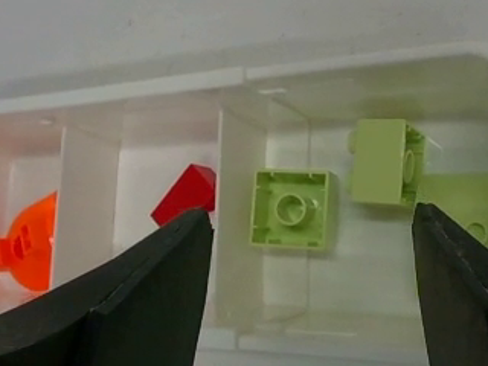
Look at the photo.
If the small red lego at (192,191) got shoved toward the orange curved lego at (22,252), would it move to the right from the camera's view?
No
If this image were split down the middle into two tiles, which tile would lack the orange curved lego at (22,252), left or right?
Right
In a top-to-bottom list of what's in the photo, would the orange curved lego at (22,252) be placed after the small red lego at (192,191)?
Yes
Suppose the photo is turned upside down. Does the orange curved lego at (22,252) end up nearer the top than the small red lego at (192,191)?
Yes
